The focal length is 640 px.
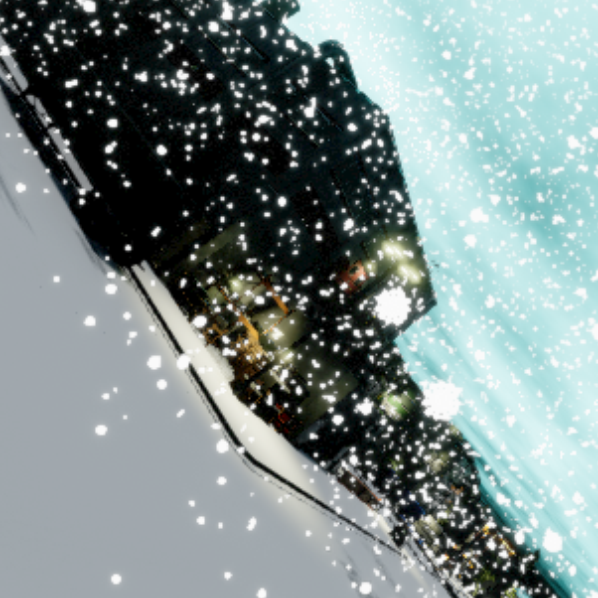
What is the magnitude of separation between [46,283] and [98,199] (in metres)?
10.8

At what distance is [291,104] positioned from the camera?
36838 millimetres

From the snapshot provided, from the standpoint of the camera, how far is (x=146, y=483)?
13670 millimetres

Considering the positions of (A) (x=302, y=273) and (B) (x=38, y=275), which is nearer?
(B) (x=38, y=275)

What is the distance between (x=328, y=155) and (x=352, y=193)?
14.9 feet

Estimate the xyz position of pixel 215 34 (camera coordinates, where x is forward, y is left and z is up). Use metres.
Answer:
(41.59, 5.49, 17.79)

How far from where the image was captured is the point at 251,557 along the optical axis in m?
16.7

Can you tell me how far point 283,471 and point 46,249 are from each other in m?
13.7

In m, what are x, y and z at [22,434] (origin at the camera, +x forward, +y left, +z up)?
(10.49, 3.99, -1.88)

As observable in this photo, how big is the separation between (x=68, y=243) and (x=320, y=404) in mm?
18634

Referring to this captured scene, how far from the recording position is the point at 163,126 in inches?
1527

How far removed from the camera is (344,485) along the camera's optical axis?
156 ft

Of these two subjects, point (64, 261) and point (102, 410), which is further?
point (64, 261)

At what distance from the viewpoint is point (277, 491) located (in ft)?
83.0

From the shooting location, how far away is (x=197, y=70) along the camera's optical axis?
132ft

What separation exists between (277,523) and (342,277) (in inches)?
942

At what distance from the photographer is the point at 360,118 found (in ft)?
113

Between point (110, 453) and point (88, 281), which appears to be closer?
point (110, 453)

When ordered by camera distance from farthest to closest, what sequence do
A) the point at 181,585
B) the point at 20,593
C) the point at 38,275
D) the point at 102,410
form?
the point at 38,275 → the point at 102,410 → the point at 181,585 → the point at 20,593

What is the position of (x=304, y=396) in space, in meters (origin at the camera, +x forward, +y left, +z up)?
(37.49, -0.55, -5.23)

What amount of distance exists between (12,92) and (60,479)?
29.9 metres

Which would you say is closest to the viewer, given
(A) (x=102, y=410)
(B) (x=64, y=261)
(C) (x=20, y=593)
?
(C) (x=20, y=593)

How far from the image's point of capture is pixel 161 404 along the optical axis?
18.9m
